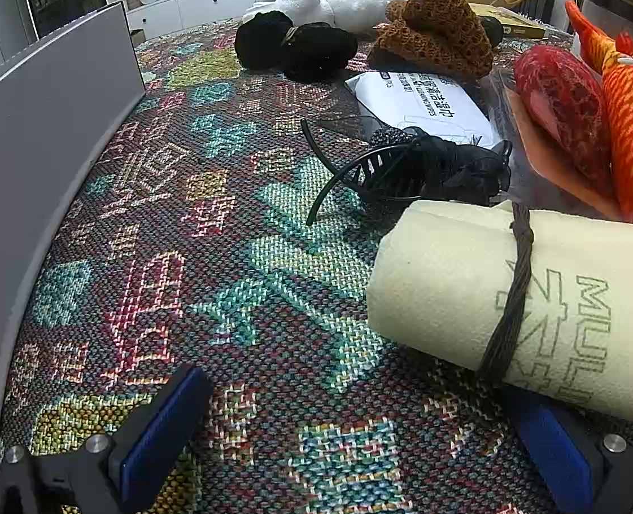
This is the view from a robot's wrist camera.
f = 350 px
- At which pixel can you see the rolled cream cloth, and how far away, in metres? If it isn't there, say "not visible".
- column 541, row 304, 0.07 metres
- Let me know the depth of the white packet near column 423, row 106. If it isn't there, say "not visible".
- The depth is 0.17 metres.
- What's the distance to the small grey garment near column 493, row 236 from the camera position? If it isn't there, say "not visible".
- not visible
